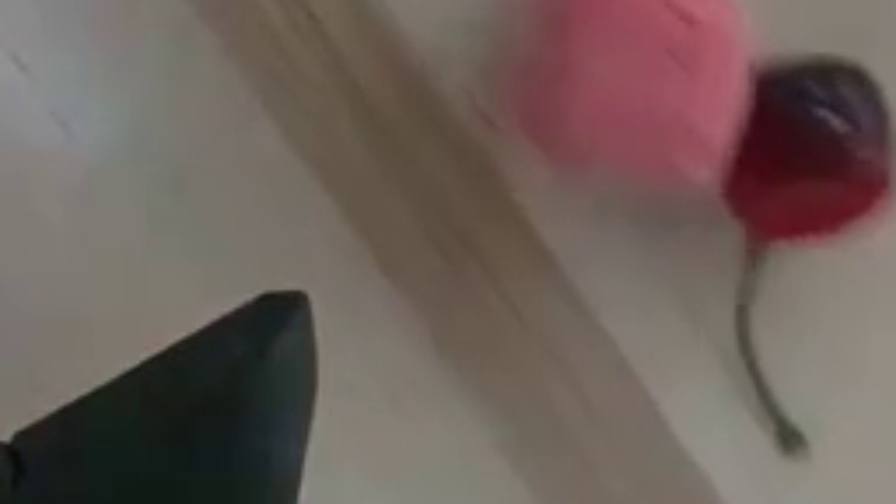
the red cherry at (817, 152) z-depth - 129 mm
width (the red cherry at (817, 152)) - 19 mm
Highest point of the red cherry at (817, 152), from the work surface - 20 mm
